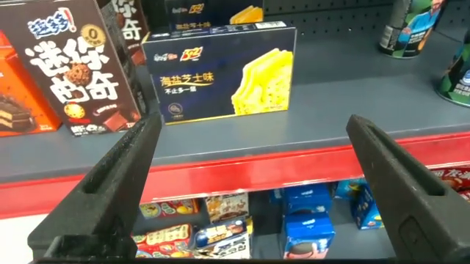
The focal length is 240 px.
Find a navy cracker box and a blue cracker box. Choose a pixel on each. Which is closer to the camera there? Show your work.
Navy cracker box: at (219, 67), depth ≈ 25.7 cm
Blue cracker box: at (307, 235), depth ≈ 47.4 cm
Depths: 25.7 < 47.4
Closer to the camera: navy cracker box
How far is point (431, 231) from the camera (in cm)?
7.0
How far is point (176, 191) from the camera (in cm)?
25.6
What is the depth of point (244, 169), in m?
0.255
